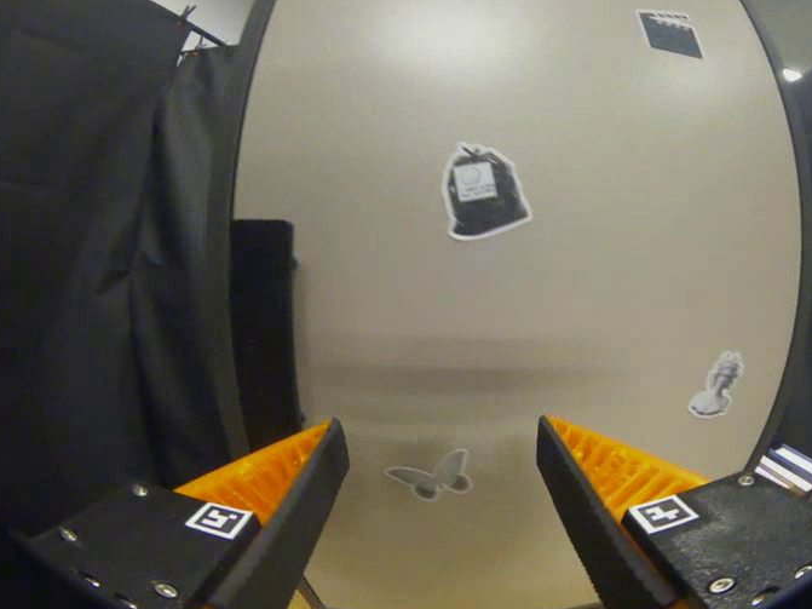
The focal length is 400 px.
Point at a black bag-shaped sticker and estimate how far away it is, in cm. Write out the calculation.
Position in the image: (488, 208)
Endpoints: (446, 193), (519, 184)
Apparent span = sqrt((519 - 446)^2 + (193 - 184)^2) = 74 px
Physical span: about 3.7 cm
Depth = focal length * physical span / apparent span = 400 * 3.7 / 74 = 20.0 cm
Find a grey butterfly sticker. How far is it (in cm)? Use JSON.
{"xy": [708, 406], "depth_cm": 19.4}
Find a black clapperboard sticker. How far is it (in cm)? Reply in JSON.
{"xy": [664, 24], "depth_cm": 18.7}
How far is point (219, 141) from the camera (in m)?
0.191
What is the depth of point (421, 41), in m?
0.190
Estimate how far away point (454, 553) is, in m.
0.207
